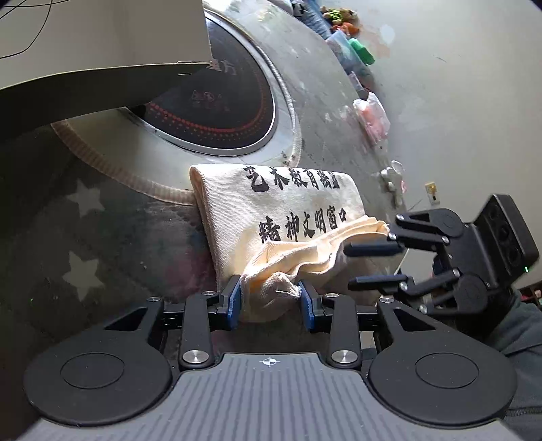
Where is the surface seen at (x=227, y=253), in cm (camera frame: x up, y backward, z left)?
(-1.7, -15.1, 2.5)

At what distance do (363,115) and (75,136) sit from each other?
0.559 metres

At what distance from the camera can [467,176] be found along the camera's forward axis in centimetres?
148.8

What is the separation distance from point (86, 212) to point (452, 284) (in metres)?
0.278

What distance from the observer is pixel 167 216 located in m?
0.149

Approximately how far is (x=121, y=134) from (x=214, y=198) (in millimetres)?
77

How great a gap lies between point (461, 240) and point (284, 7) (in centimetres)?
191.4

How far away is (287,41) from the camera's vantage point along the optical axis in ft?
1.298

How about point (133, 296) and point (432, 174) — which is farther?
point (432, 174)

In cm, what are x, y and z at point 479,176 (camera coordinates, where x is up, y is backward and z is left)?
(36.5, -142.5, -158.3)

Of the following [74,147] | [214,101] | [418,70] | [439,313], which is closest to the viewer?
[74,147]

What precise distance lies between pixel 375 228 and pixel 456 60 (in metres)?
2.092

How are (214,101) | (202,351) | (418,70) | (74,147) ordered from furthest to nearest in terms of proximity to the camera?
1. (418,70)
2. (214,101)
3. (74,147)
4. (202,351)

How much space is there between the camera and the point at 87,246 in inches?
4.28

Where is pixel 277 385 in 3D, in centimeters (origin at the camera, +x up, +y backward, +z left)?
(-3.5, -4.8, -0.2)

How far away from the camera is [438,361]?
1.88 inches

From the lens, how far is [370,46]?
5.392 ft

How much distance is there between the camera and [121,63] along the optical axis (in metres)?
0.140

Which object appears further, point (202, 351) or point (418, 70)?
point (418, 70)

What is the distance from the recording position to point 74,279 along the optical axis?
0.323 feet

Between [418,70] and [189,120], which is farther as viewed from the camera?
[418,70]

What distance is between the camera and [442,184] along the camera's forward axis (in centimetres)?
164.0

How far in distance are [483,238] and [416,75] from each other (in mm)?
2004
